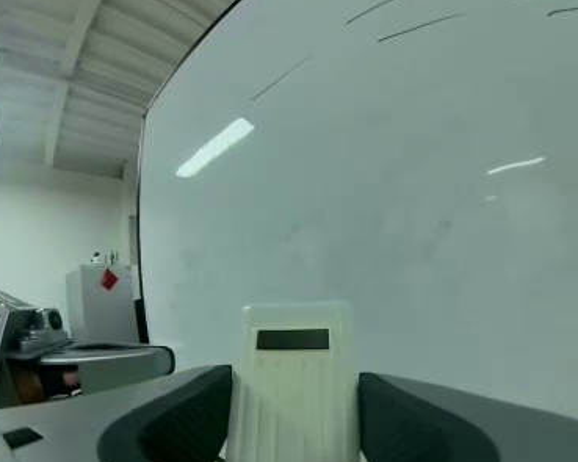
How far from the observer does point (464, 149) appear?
15.3 centimetres

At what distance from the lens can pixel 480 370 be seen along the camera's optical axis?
12.6 cm

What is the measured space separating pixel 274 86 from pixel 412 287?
0.29m

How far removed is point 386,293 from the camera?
7.17 inches

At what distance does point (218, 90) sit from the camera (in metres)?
0.38

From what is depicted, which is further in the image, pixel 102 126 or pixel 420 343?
pixel 102 126

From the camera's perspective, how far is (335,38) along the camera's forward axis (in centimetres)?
23.8

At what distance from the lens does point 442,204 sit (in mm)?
161

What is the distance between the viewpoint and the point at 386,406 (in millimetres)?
63

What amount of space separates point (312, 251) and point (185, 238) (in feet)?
0.85

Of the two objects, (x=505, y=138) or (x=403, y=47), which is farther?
(x=403, y=47)

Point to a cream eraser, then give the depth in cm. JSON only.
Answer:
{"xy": [298, 434], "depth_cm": 7.2}

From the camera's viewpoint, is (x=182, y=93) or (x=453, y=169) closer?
(x=453, y=169)

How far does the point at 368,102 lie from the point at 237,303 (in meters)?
0.28

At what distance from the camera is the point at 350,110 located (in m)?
0.22

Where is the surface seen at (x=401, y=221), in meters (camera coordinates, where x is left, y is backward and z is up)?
(-0.091, -0.180, 0.009)

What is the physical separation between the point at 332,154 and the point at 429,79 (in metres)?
0.11

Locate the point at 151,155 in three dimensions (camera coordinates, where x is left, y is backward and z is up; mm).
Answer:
(348, -553, 195)
